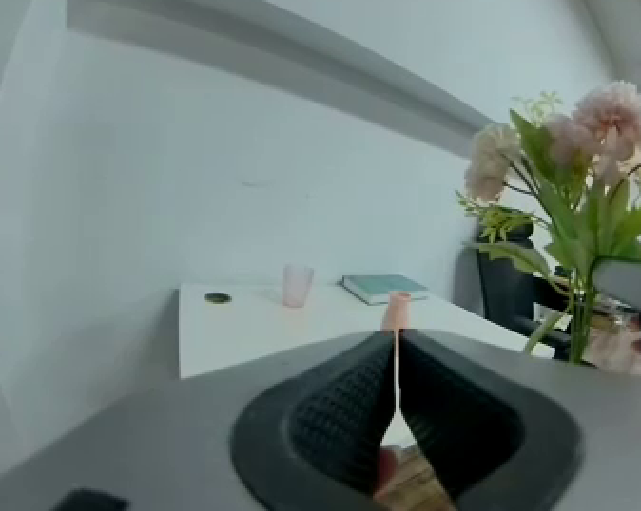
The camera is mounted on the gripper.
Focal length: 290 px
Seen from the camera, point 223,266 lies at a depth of 84.1 centimeters.
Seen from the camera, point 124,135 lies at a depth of 64.9 centimeters.
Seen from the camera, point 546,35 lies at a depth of 98.7 centimeters.
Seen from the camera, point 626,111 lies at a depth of 10.1 centimeters.
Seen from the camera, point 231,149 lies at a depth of 76.1 centimeters.
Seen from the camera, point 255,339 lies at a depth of 60.6 centimeters.
